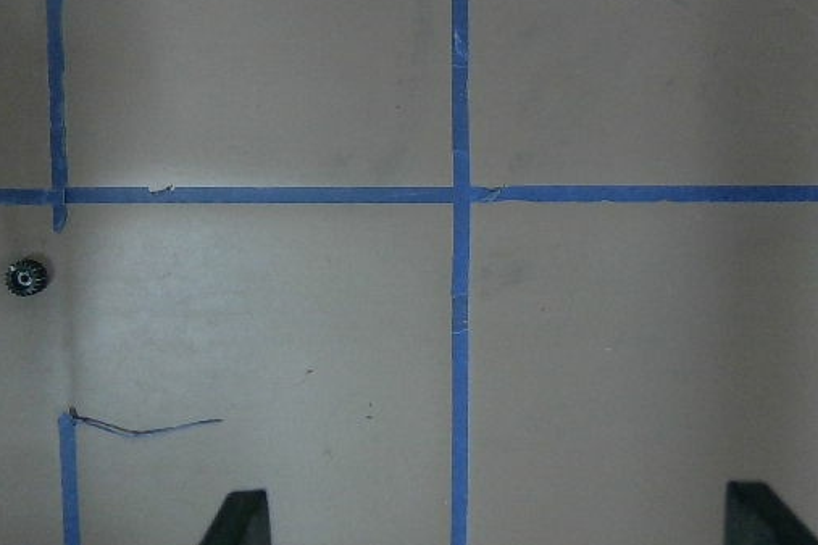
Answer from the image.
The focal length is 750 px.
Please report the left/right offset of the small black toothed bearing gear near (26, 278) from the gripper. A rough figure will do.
left by 10 in

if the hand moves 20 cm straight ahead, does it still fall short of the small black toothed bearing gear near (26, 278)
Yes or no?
yes

